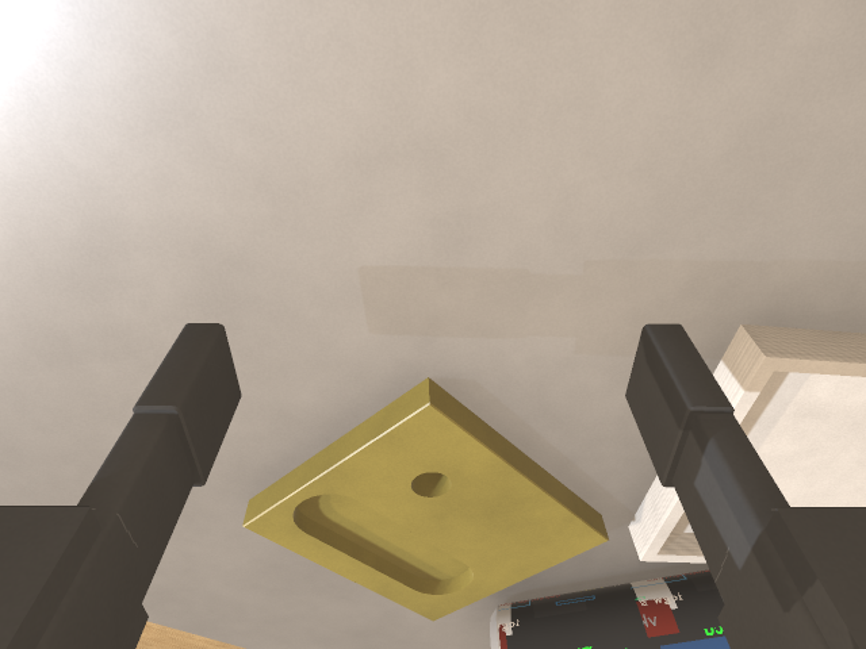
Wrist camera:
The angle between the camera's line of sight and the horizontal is 52°.
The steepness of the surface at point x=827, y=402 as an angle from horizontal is 0°.
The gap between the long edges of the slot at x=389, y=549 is 3.0 cm.
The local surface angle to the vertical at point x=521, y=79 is 90°.
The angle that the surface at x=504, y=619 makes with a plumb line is 28°.
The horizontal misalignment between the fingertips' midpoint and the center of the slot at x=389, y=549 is 12.3 cm.
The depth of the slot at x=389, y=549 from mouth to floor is 0.7 cm.
